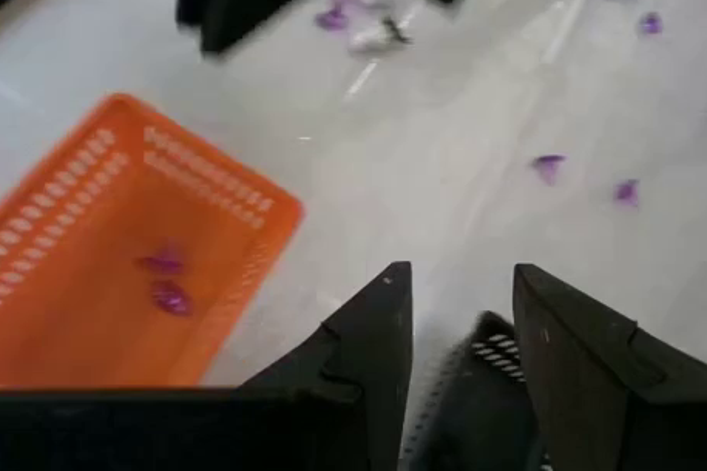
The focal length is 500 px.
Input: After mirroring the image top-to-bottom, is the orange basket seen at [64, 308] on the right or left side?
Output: Left.
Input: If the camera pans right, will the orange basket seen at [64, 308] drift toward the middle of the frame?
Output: No.
